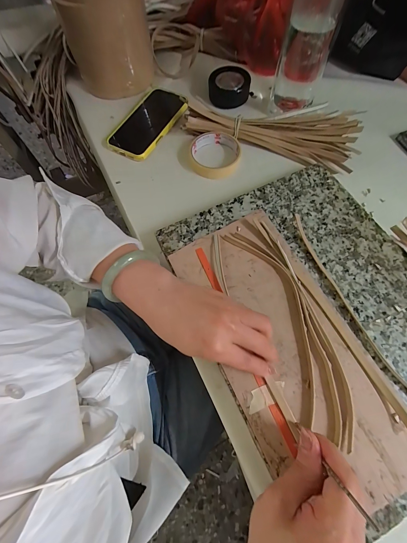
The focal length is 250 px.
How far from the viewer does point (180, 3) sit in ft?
1.618

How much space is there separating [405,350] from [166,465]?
0.314m

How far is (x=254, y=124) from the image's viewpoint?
408 millimetres

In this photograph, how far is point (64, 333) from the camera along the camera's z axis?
0.242 metres

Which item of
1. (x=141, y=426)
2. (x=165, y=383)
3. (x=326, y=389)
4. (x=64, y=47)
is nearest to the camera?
(x=326, y=389)

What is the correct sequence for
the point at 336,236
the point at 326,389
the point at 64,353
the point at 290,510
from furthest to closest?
the point at 336,236, the point at 326,389, the point at 64,353, the point at 290,510

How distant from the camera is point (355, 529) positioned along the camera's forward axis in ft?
0.535

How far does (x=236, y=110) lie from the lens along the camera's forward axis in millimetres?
467

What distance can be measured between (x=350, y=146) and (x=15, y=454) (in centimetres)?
52.3

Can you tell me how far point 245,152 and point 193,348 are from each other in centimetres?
35.3

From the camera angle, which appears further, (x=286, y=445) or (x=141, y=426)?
(x=141, y=426)

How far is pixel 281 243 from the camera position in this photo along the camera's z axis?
322mm

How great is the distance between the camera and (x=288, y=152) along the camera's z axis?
411 millimetres

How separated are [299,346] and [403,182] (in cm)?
31.7

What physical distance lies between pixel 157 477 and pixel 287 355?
0.226 meters

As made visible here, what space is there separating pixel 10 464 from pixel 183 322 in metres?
0.150

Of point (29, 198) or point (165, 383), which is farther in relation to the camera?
point (165, 383)

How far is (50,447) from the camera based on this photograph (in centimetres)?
18.6

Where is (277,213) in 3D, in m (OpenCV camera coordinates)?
(0.104, -0.081, 0.344)

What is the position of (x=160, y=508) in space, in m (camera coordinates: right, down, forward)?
(-0.054, 0.297, 0.308)

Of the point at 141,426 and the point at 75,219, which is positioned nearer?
the point at 75,219

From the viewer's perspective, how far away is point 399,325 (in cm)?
28.2

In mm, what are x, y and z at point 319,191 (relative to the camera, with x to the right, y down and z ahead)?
(168, -116, 357)
